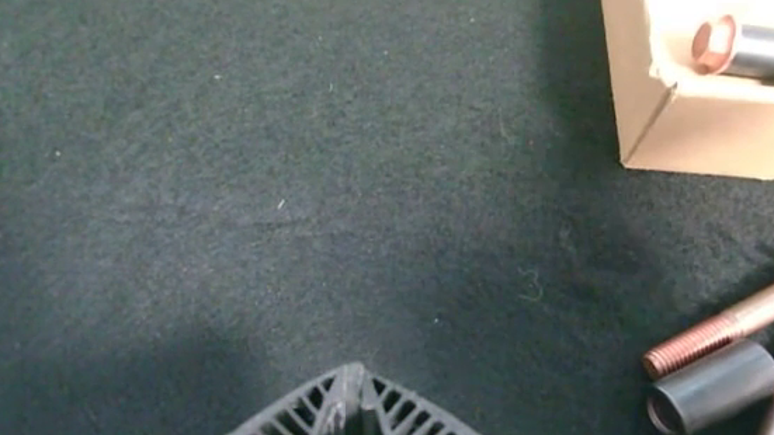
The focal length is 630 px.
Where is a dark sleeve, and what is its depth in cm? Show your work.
Pixel: (712, 389)
Endpoints: (651, 420), (772, 358)
Apparent size = √((772 − 651)² + (420 − 358)²) = 136 px
True size ≈ 3.7 cm
Depth = focal length × true size ÷ apparent size = 630 × 3.7 ÷ 136 = 17.1 cm
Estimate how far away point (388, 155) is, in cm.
21.0
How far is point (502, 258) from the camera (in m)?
0.20
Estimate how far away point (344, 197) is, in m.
0.20
